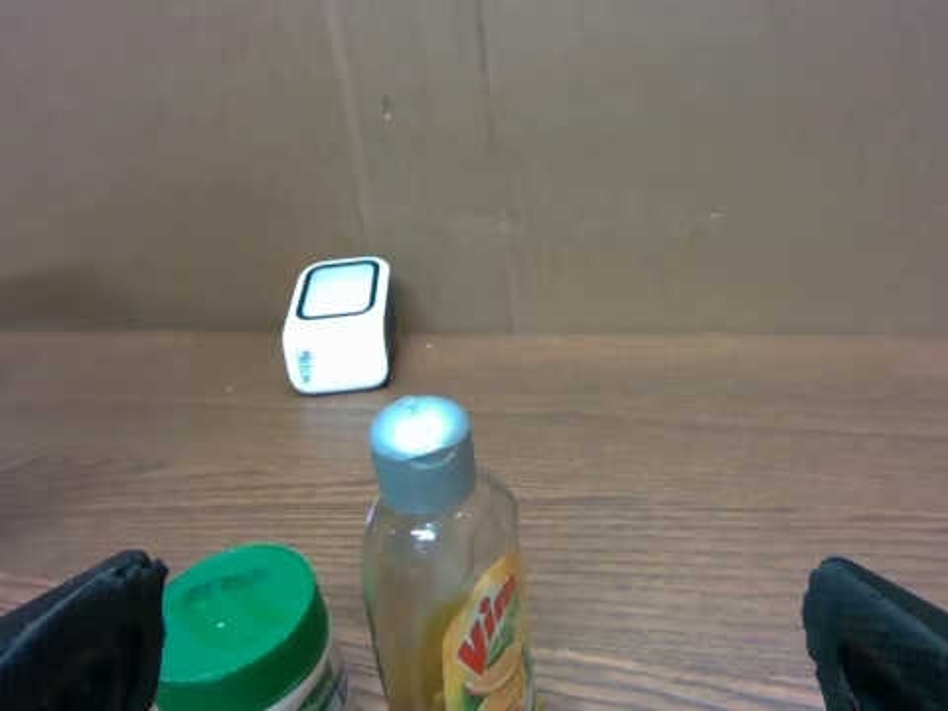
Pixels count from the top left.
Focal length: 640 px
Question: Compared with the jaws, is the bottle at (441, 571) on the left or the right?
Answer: I'd say left.

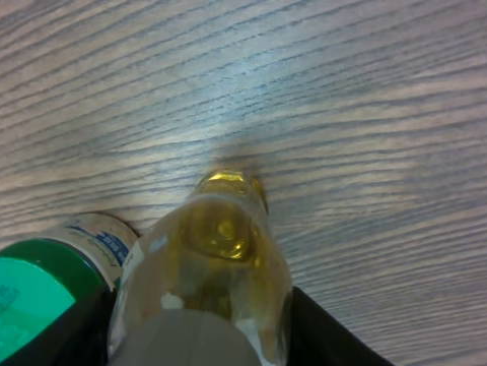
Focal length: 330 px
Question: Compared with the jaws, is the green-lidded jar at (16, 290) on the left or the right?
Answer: I'd say left.

